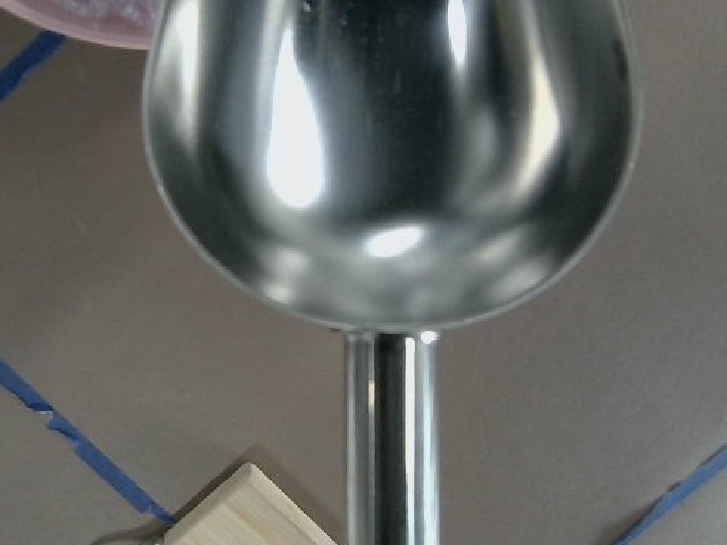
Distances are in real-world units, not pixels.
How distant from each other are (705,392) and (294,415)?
22.5cm

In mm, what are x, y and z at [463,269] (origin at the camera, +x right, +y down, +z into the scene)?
(18, -1, 124)

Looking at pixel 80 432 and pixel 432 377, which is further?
pixel 80 432

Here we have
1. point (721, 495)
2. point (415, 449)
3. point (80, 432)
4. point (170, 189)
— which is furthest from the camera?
point (721, 495)

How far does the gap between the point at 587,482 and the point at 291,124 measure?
327 millimetres

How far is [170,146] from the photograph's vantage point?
0.128m

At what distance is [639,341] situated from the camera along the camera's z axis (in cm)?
37.2

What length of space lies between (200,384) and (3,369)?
9.7 centimetres

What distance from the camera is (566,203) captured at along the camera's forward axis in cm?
12.8

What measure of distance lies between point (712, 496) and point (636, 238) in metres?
0.160

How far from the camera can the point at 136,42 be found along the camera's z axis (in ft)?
0.741

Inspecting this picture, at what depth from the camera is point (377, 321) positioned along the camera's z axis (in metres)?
0.118

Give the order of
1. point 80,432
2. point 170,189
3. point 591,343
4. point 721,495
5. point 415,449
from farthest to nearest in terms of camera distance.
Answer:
point 721,495 > point 591,343 > point 80,432 > point 170,189 > point 415,449

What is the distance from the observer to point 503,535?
0.383 meters

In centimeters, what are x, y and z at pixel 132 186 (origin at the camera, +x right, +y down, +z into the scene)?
(-11.1, -4.1, 32.4)

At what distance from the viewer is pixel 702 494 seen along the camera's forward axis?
393 mm

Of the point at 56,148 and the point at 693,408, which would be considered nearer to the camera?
the point at 56,148

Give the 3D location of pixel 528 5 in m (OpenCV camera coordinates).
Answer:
(0.029, -0.048, 0.125)

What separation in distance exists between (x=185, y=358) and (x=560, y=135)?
0.260 m

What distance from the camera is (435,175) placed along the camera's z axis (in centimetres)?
12.2

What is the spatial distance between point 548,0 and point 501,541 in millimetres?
328

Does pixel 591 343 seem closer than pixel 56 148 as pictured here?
No

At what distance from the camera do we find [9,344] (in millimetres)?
330
